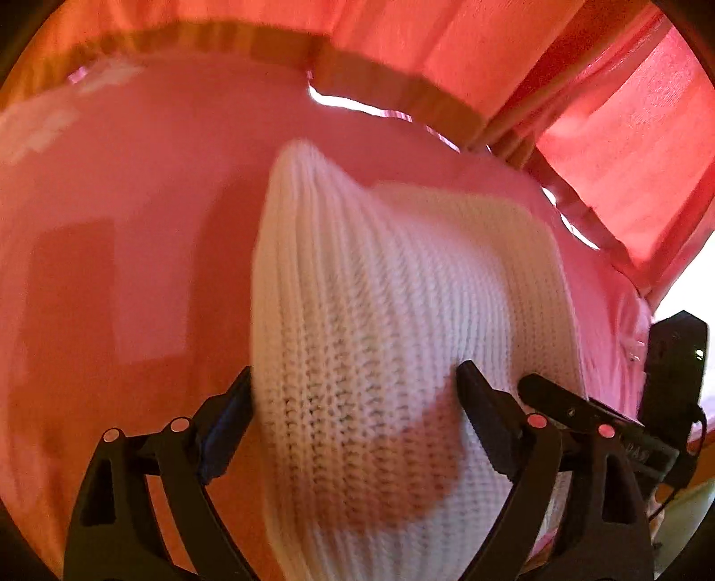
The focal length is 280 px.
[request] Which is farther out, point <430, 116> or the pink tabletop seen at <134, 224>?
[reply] Point <430, 116> lies farther out.
